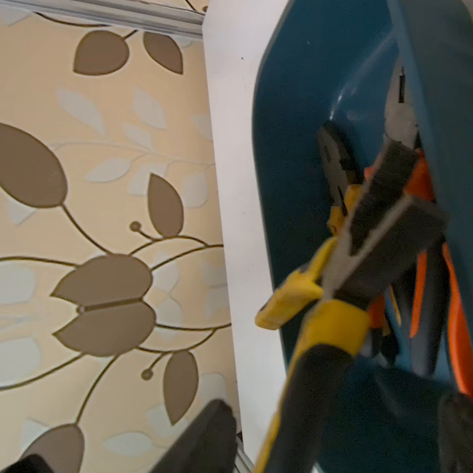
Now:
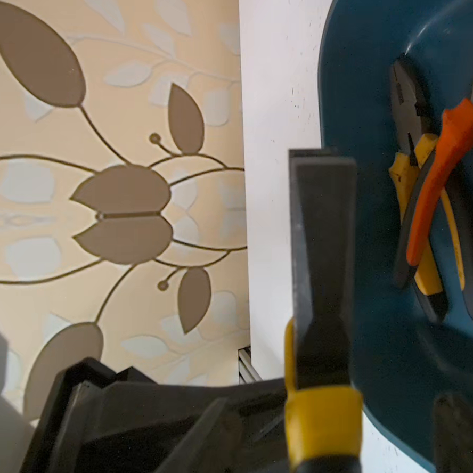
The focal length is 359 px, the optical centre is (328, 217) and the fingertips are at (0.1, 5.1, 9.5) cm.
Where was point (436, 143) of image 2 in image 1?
[358, 190]
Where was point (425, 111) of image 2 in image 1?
[350, 166]
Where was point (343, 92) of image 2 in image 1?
[279, 159]
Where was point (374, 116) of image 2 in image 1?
[307, 176]
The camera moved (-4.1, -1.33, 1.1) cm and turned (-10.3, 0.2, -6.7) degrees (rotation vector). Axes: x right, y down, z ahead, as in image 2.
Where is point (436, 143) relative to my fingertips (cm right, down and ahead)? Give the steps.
In image 1: (358, 190)
Lens distortion: small
Corrected for the turn = (358, 190) rotated by (10.3, -0.2, 6.7) degrees = (364, 127)
Disparity in x = 364 - 436 = -72 px
Pixels from centre = 364 - 328 = 36 px
Depth = (focal length * move right - pixels from centre * move ahead) / disparity = (359 * (-4.1) - 36 * 1.1) / (-72) = (-1471.9 - 39.6) / (-72) = -1511.5 / (-72) = 21.0 cm
Right of the camera ~ 6.3 cm
Down from the camera ~ -4.1 cm
Offset = (right, down, depth) - fingertips = (6.3, -4.1, 21.0) - (0.1, 5.1, 9.5) = (6.2, -9.2, 11.5) cm
Between the fingers? no
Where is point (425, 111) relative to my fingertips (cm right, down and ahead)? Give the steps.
In image 1: (350, 166)
Lens distortion: small
Corrected for the turn = (350, 166) rotated by (10.3, -0.2, 6.7) degrees = (360, 101)
Disparity in x = 360 - 425 = -65 px
Pixels from centre = 360 - 328 = 32 px
Depth = (focal length * move right - pixels from centre * move ahead) / disparity = (359 * (-4.1) - 32 * 1.1) / (-65) = (-1471.9 - 35.2) / (-65) = -1507.1 / (-65) = 23.2 cm
Right of the camera ~ 6.3 cm
Down from the camera ~ -6.4 cm
Offset = (right, down, depth) - fingertips = (6.3, -6.4, 23.2) - (0.1, 5.1, 9.5) = (6.2, -11.5, 13.7) cm
Between the fingers? no
